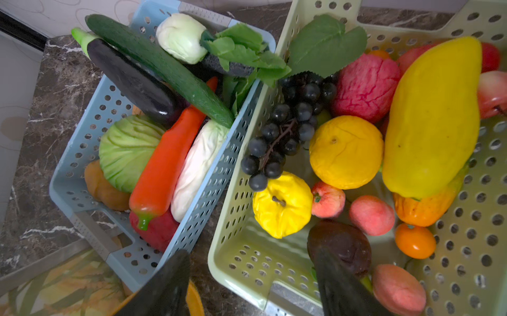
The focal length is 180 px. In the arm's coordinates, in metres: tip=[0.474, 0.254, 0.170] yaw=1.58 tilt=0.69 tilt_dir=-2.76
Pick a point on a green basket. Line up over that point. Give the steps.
Green basket: pixel (233, 246)
Spot straight below the gripper: (276, 225)
Gap right in the picture: about -0.055 m
Gap up in the picture: about -0.028 m
Picture right, in the arm's axes = (cos(yaw), sin(yaw)) = (cos(1.58), sin(1.58)) = (-0.009, 1.000)
Picture up, in the arm's axes = (-sin(yaw), cos(yaw)) = (-1.000, -0.009)
Move = gap right * picture right + gap up * picture up = -0.055 * (-0.009, 1.000) + (-0.028) * (-1.000, -0.009) = (0.028, -0.055) m
Target = tip + move = (0.474, 0.254) + (0.028, -0.055) = (0.502, 0.199) m
Distance to move = sqrt(0.028^2 + (-0.055)^2) = 0.062 m
Lined up before moving (within 0.02 m)? 0.062 >= 0.02, so no
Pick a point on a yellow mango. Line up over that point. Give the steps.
Yellow mango: pixel (433, 117)
Spot straight below the gripper: (276, 225)
Gap right in the picture: about 0.126 m
Gap up in the picture: about 0.083 m
Picture right, in the arm's axes = (cos(yaw), sin(yaw)) = (cos(1.58), sin(1.58)) = (-0.009, 1.000)
Picture up, in the arm's axes = (-sin(yaw), cos(yaw)) = (-1.000, -0.009)
Move = gap right * picture right + gap up * picture up = 0.126 * (-0.009, 1.000) + 0.083 * (-1.000, -0.009) = (-0.084, 0.125) m
Target = tip + move = (0.474, 0.254) + (-0.084, 0.125) = (0.390, 0.379) m
Distance to move = sqrt((-0.084)^2 + 0.125^2) = 0.151 m
Lined up before moving (within 0.02 m)? 0.151 >= 0.02, so no
